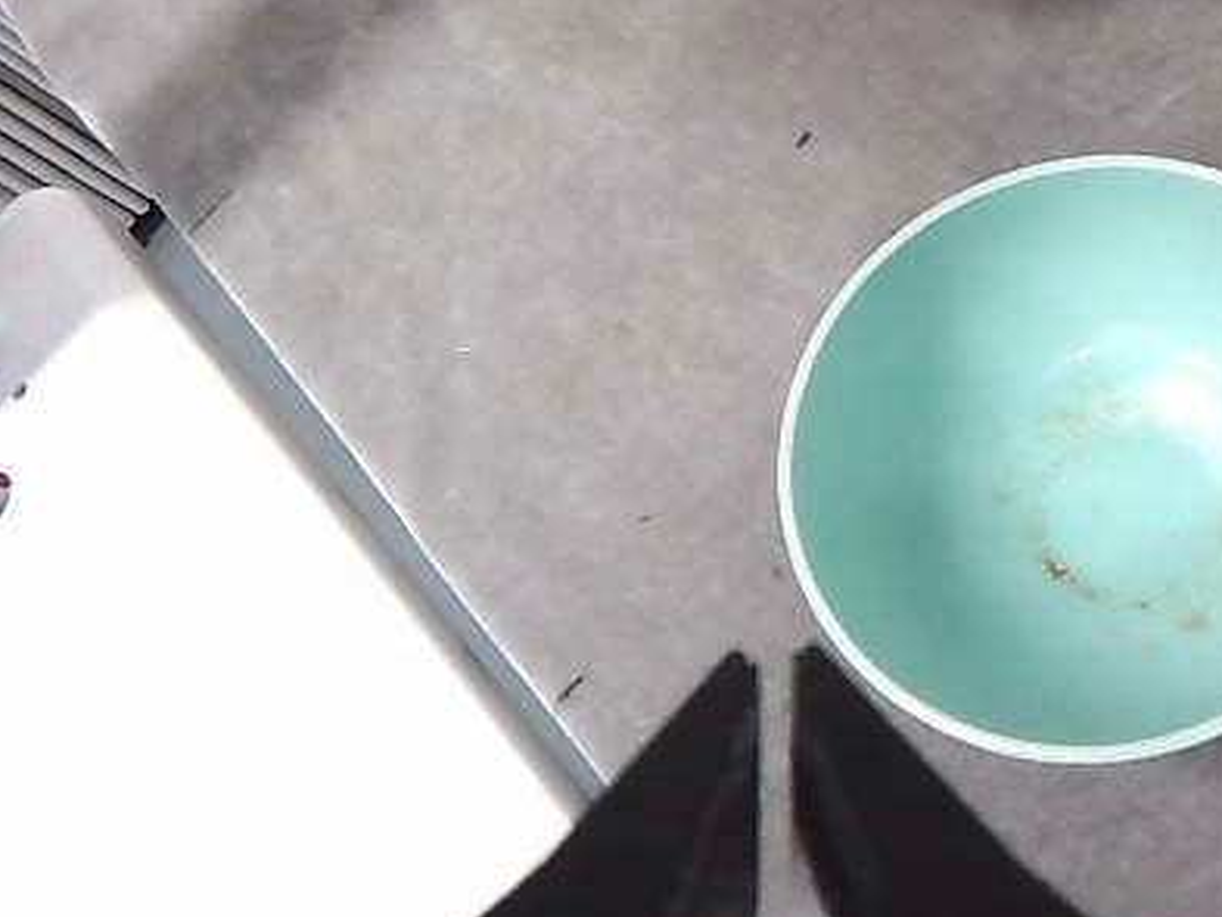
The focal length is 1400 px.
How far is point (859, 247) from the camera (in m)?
0.36
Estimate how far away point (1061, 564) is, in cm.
31.3
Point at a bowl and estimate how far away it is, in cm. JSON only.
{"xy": [1105, 433], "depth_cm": 31.6}
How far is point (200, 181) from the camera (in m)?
0.47
